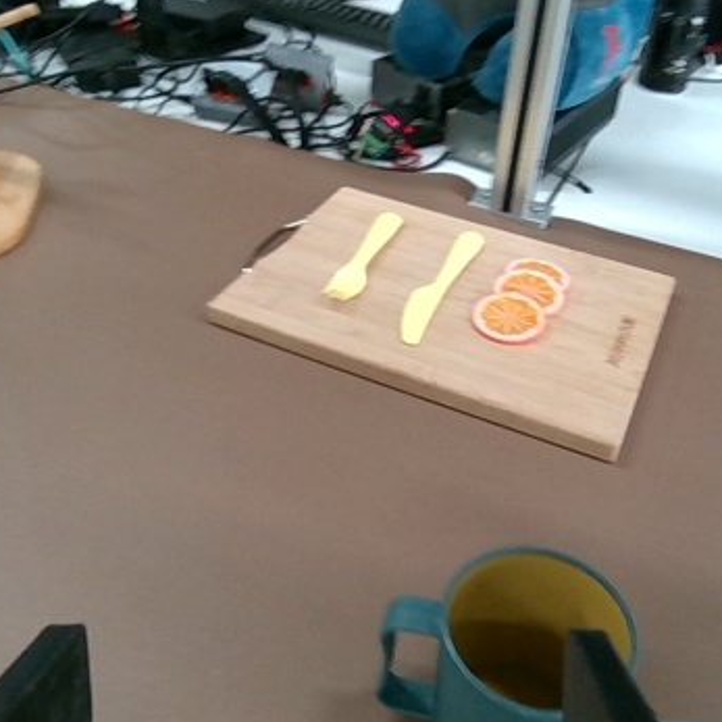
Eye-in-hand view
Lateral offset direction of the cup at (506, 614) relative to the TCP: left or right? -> Right for the cup at (506, 614).
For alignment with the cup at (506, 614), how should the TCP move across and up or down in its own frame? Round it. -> Move the gripper 3 in right and 3 in down.
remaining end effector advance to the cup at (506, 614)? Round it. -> 9 in from the fingertips.
